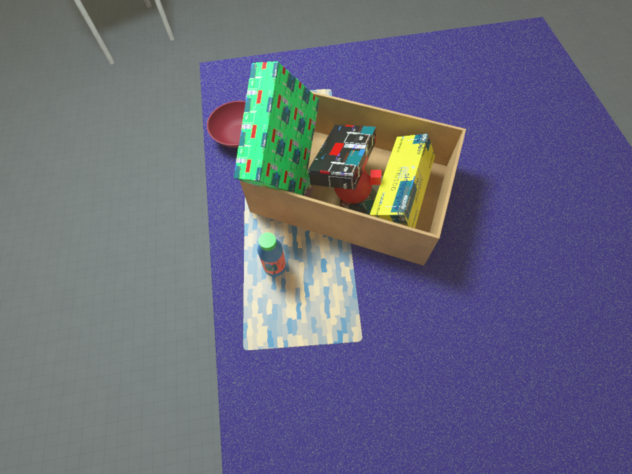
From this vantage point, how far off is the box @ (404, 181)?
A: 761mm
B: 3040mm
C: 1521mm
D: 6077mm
A
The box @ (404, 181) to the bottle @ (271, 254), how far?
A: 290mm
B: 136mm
A
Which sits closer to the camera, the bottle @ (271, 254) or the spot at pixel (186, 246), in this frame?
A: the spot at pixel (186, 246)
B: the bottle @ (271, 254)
B
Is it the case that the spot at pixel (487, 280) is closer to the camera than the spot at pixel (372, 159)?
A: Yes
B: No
A
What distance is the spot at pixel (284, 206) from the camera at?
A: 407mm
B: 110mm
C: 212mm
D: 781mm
D
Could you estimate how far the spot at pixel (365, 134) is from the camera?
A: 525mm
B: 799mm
B
